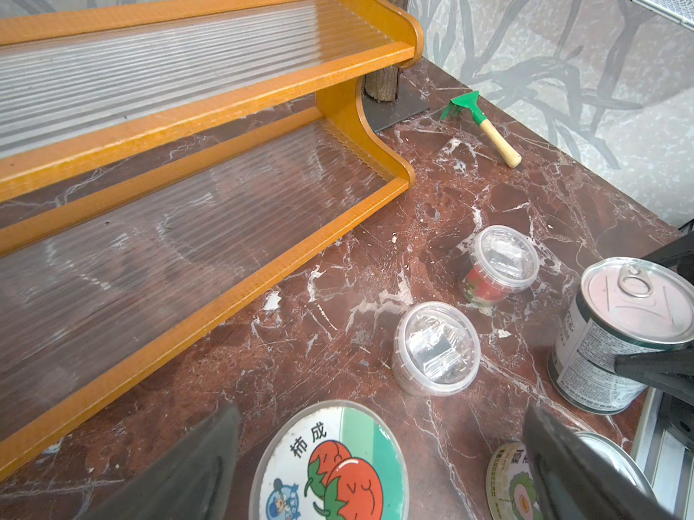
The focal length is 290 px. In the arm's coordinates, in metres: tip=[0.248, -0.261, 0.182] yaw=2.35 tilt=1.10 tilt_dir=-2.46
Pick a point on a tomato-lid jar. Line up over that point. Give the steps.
Tomato-lid jar: pixel (333, 464)
Spot straight below the gripper: (349, 449)
Error right in the picture ~ -0.008 m
Error up in the picture ~ -0.007 m
Picture right, in the arm's axes = (cos(yaw), sin(yaw)) = (cos(2.35), sin(2.35)) = (-0.703, 0.711)
Picture up, in the arm's axes = (-sin(yaw), cos(yaw)) = (-0.711, -0.703)
Move = error right * picture right + error up * picture up = -0.008 * (-0.703, 0.711) + (-0.007) * (-0.711, -0.703) = (0.011, -0.001) m
Target = tip + move = (0.248, -0.261) + (0.011, -0.001) = (0.259, -0.262) m
Distance to move = sqrt(0.011**2 + (-0.001)**2) = 0.011 m
Lined up to begin with (within 0.02 m)? 0.011 < 0.02, so yes
